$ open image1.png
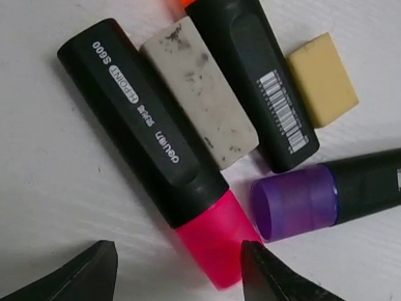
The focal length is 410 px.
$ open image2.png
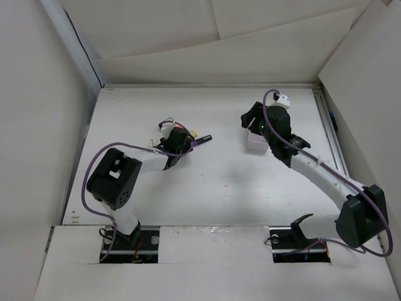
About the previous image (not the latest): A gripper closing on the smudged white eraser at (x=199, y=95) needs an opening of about two centimetres.
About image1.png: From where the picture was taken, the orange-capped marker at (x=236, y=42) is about fifteen centimetres away.
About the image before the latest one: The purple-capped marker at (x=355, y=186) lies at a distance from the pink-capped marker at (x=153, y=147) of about nine centimetres.
